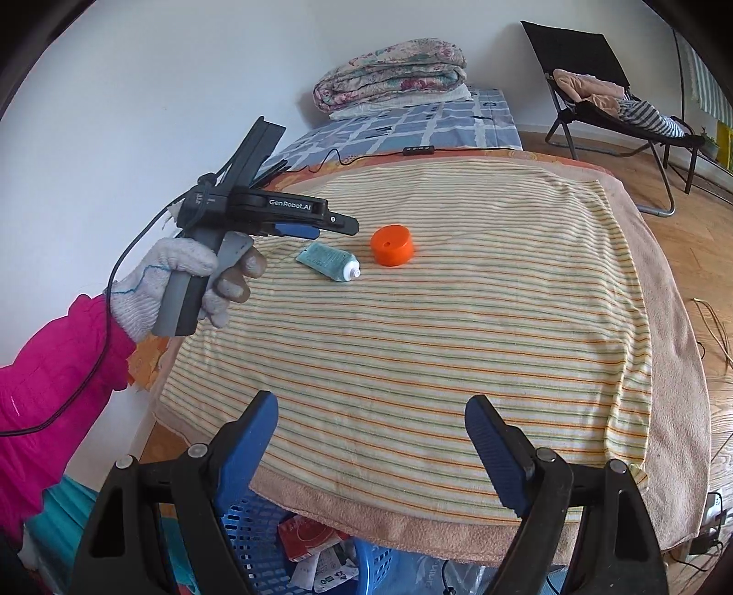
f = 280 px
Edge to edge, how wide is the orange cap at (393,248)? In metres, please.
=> 0.044
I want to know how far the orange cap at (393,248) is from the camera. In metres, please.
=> 0.291
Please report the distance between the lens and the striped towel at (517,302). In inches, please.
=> 9.2
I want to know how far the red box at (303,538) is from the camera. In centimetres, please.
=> 34.9
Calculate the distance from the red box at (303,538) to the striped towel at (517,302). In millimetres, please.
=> 460
